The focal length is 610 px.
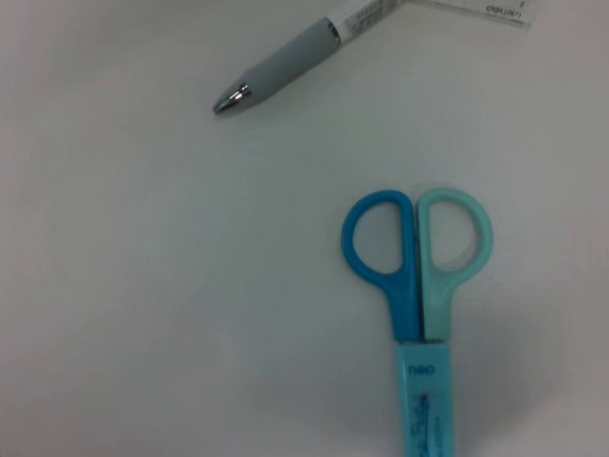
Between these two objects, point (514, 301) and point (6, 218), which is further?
point (6, 218)

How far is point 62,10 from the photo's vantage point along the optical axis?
25.5cm

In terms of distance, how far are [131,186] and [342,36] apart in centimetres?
9.8

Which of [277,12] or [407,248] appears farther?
[277,12]

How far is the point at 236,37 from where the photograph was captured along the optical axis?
9.57 inches

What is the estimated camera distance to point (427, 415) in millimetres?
203

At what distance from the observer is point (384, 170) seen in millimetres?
225

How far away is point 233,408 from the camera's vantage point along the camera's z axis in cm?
21.6

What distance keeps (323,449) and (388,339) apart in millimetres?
43

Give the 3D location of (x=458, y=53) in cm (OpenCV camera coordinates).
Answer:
(5.8, -6.6, 23.0)

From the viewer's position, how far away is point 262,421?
8.42 inches

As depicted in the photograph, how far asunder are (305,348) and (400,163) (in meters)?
0.076

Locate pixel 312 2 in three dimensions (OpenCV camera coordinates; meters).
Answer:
(0.003, -0.089, 0.241)

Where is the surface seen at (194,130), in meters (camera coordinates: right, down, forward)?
(-0.042, -0.038, 0.238)

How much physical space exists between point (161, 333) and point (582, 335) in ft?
0.480

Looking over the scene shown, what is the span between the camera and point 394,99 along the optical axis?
23.0 cm

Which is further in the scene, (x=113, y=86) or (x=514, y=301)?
(x=113, y=86)

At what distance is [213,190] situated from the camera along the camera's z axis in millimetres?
232

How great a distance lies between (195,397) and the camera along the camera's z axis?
218 millimetres

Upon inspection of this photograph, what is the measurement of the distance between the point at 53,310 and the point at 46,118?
0.250 ft

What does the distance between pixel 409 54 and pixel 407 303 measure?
0.312 ft
